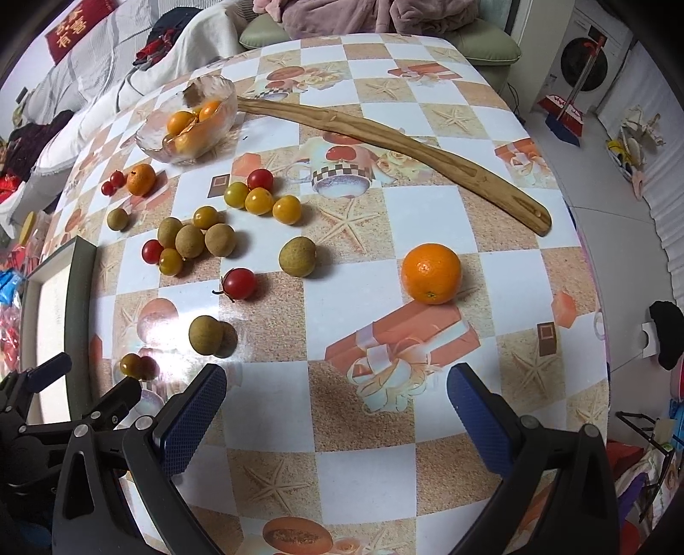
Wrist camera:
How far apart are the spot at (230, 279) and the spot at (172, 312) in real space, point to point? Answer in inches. 2.7 in
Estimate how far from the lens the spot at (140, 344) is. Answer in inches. 7.0 in
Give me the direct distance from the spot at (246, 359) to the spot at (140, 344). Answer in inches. 4.2 in
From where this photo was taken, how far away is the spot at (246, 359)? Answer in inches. 6.7 in
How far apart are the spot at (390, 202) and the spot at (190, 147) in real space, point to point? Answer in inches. 7.8 in
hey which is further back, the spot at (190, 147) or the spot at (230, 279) the spot at (190, 147)
